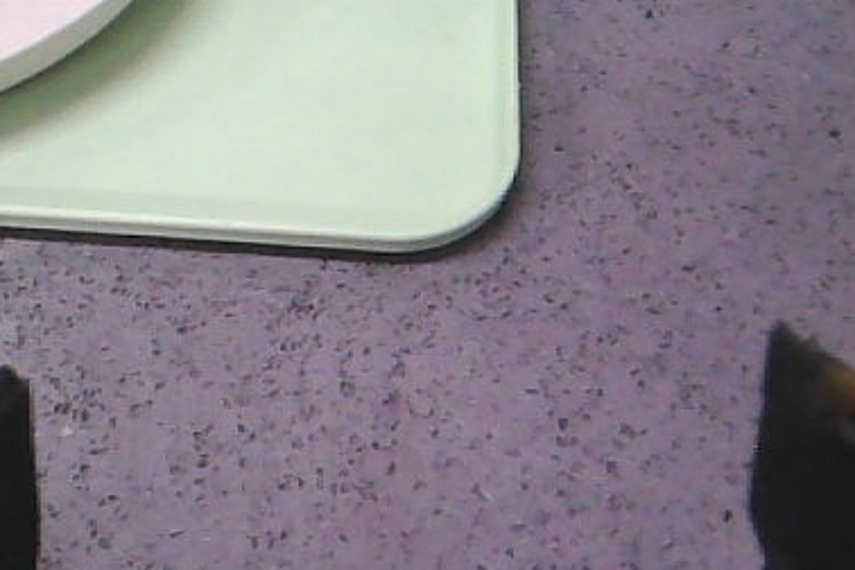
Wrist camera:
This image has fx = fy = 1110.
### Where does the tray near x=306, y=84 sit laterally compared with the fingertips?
Left 0.023 metres

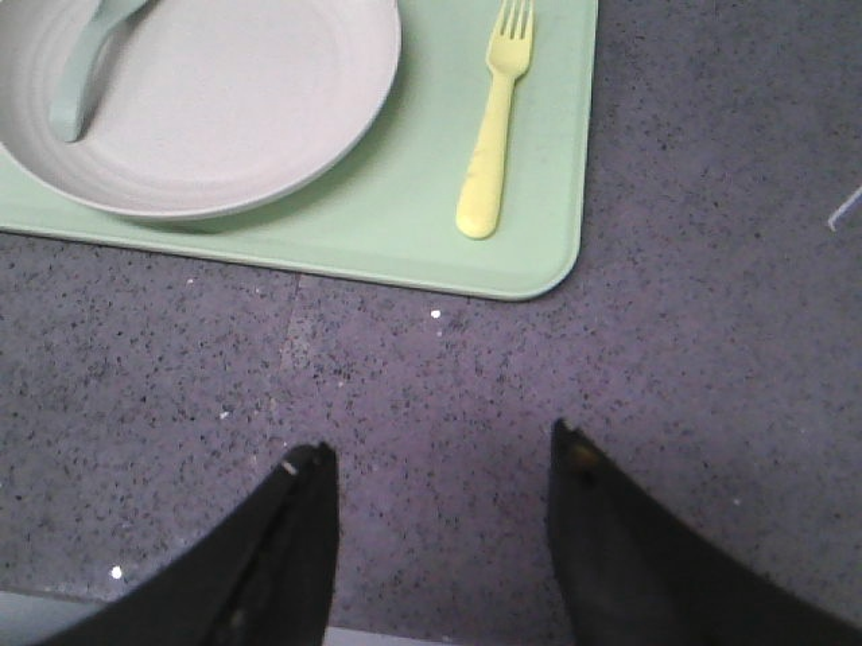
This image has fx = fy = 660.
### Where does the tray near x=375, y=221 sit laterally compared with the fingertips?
Left 0.032 metres

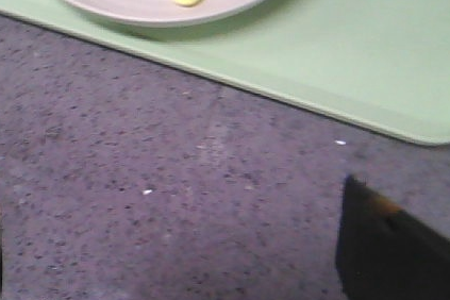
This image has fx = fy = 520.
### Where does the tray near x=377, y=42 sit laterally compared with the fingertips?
Right 0.131 metres

